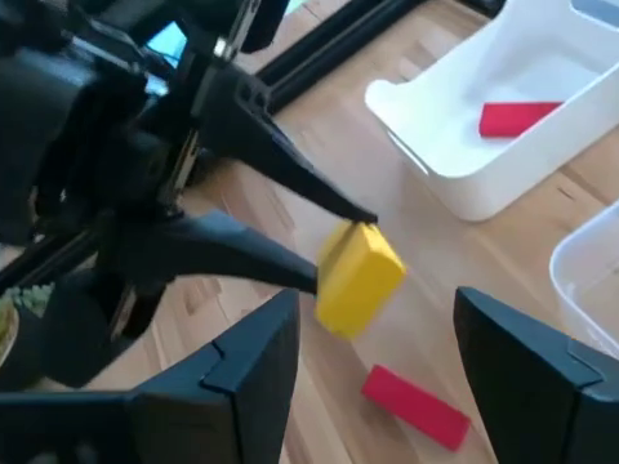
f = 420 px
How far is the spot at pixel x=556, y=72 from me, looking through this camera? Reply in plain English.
The range from the camera to the spot at pixel x=556, y=72 is 37.4 centimetres.
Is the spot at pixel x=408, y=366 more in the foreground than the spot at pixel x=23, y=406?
nope
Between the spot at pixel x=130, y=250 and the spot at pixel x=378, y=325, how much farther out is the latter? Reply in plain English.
Seen from the camera, the spot at pixel x=378, y=325 lies further off than the spot at pixel x=130, y=250 by about 17.5 centimetres.
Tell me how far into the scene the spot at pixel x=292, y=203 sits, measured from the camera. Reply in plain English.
The spot at pixel x=292, y=203 lies at roughly 45.0 centimetres from the camera.
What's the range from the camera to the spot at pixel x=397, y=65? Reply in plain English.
The spot at pixel x=397, y=65 has a depth from the camera of 47.9 centimetres.
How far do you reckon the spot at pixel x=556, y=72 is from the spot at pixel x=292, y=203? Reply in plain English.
The spot at pixel x=556, y=72 and the spot at pixel x=292, y=203 are 28.7 centimetres apart.
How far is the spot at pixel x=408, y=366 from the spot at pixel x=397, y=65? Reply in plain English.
The distance from the spot at pixel x=408, y=366 to the spot at pixel x=397, y=65 is 34.2 centimetres.
